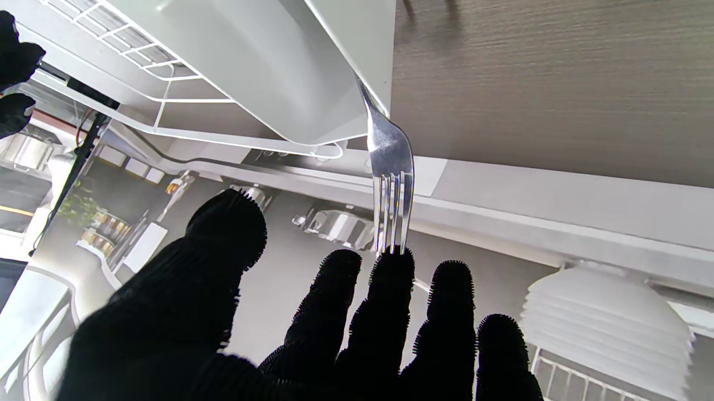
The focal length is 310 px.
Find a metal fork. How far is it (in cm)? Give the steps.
Location: (387, 142)
Endpoints: (371, 166), (412, 162)
Apparent size = √((412 - 371)² + (166 - 162)²) = 41 px
Real size ≈ 1.6 cm
Distance from the camera = focal length · real size / apparent size = 310 · 1.6 / 41 = 12.1 cm
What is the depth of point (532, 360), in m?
0.24
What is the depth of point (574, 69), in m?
0.19
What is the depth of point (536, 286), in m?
0.27
